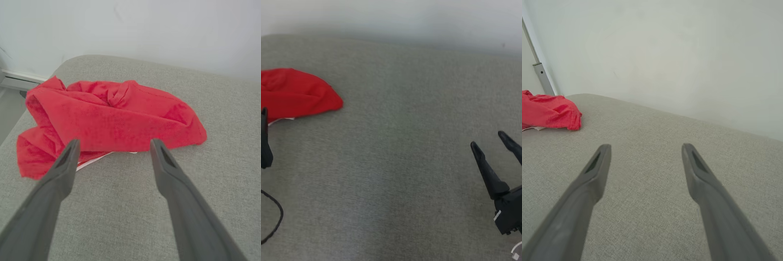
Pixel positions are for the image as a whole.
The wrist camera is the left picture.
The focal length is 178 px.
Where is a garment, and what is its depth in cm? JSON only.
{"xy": [110, 116], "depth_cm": 19.4}
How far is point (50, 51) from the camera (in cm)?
60.1
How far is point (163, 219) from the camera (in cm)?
19.0
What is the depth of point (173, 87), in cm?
30.7
